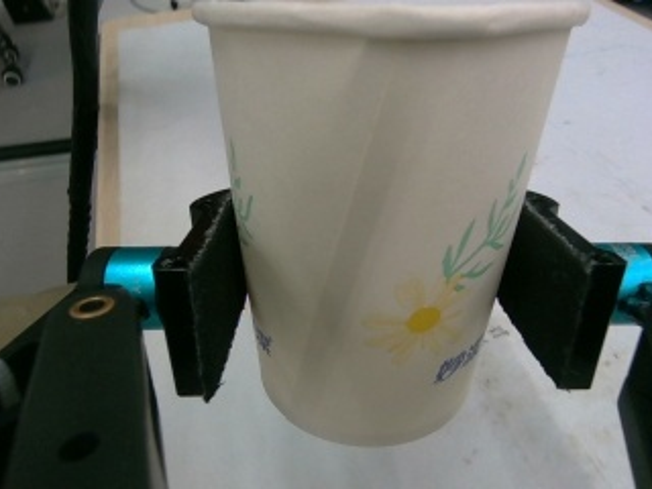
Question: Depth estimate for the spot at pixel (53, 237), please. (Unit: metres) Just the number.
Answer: 1.120

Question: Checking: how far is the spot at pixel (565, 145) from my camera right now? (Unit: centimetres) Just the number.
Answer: 30.0

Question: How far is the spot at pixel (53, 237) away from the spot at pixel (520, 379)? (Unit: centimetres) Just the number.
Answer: 121.1

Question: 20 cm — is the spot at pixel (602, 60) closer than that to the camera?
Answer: no

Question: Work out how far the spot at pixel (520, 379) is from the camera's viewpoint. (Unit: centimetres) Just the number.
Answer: 18.5

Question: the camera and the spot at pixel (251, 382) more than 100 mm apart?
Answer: yes

